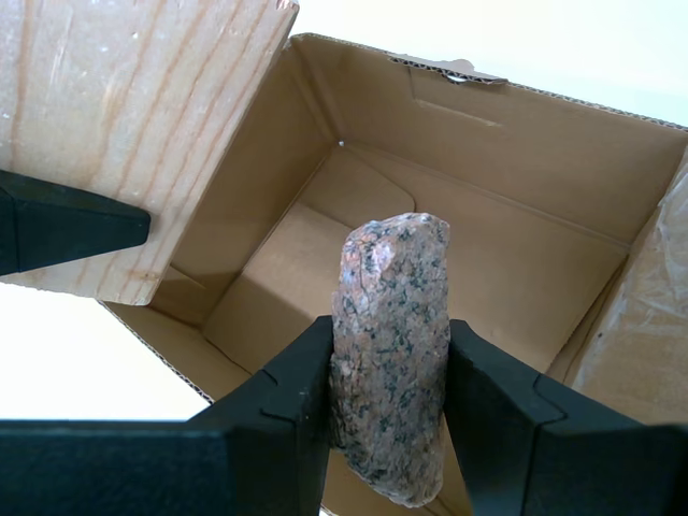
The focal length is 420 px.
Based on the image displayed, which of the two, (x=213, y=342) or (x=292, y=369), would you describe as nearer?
(x=292, y=369)

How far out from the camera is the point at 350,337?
8.1 cm

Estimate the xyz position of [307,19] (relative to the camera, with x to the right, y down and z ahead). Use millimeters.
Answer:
(-45, -251, 434)

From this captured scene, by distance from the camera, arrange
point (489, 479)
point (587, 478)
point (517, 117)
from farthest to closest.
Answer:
point (517, 117), point (489, 479), point (587, 478)

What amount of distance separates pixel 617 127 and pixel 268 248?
9.21 inches

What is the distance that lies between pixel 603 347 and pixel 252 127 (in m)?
0.227

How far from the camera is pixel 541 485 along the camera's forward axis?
2.22 inches

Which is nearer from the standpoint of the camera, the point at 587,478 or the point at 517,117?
the point at 587,478

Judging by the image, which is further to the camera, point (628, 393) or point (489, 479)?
point (628, 393)

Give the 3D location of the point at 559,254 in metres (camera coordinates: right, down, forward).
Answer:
(0.130, -0.003, 0.259)

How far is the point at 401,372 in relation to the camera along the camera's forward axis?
8.3 cm

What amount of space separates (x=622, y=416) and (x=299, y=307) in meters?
0.246

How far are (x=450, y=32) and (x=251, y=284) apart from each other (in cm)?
27.7

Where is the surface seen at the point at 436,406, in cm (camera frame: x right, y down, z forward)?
(1.8, 3.2, 9.0)

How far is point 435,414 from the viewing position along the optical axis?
9.0 centimetres

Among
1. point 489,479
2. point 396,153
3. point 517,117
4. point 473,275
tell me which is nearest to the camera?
point 489,479

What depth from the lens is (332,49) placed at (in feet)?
0.835

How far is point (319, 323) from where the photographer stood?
102 millimetres

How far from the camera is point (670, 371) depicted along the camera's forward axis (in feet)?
0.391

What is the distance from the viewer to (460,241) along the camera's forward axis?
11.08 inches

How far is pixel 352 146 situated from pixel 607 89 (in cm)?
19.2

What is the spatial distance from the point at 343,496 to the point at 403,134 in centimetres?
22.3

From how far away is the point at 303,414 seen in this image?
6.3 cm
